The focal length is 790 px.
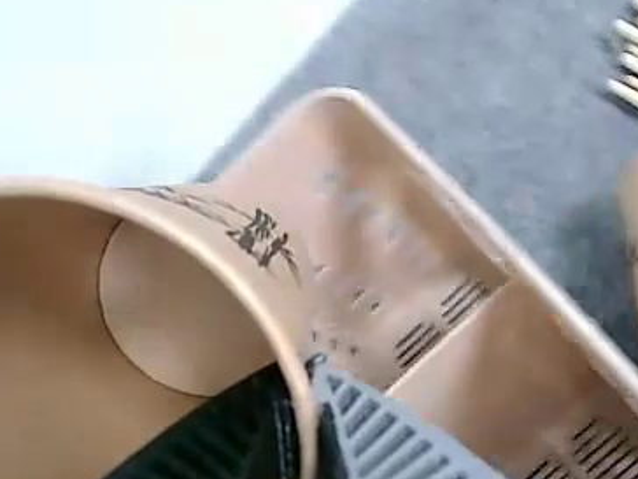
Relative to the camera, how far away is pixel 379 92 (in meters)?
0.40

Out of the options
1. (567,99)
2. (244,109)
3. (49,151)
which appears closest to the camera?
(567,99)

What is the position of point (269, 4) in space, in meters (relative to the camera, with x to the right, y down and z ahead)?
(-0.026, -0.123, 0.419)

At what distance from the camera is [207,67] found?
422 millimetres

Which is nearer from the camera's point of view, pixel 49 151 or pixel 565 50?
pixel 565 50

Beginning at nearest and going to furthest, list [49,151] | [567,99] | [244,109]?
[567,99]
[49,151]
[244,109]

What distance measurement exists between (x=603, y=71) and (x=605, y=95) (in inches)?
0.46

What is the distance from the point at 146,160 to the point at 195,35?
74mm

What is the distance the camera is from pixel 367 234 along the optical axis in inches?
14.11

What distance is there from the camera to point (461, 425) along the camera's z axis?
302 mm

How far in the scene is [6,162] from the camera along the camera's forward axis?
0.39m

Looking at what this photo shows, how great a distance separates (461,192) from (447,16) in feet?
0.37

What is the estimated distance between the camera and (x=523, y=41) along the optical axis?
362 mm

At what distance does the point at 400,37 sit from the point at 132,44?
0.432 feet

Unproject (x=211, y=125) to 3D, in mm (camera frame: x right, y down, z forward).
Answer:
(-60, -64, 445)

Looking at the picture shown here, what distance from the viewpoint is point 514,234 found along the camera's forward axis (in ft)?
1.10

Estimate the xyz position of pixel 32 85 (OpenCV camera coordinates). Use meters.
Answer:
(-0.132, -0.071, 0.371)

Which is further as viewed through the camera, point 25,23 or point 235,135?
point 235,135

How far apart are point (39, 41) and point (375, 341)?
0.661ft

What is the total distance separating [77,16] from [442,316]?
211 mm

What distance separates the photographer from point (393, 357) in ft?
1.13

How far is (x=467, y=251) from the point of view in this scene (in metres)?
0.33

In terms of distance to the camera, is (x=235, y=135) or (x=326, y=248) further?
(x=235, y=135)
